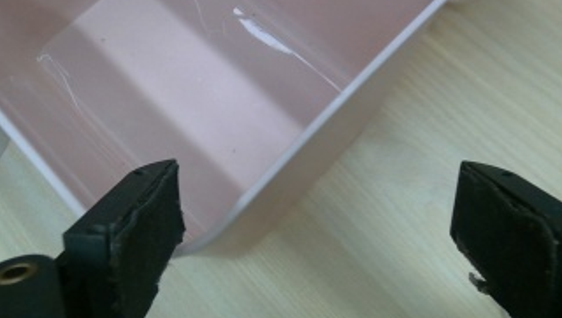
Going straight from the surface at (366, 239) to the surface at (76, 199) covers 16.7 cm.
The 3D distance between the surface at (41, 195) and the surface at (392, 16) comes to 23.5 cm.
In this image, the depth of the surface at (392, 16) is roughly 19.2 cm.
Comparing the surface at (290, 36) and the surface at (76, 199), the more distant object is the surface at (290, 36).
The camera sees the surface at (41, 195) at a depth of 24.3 cm.
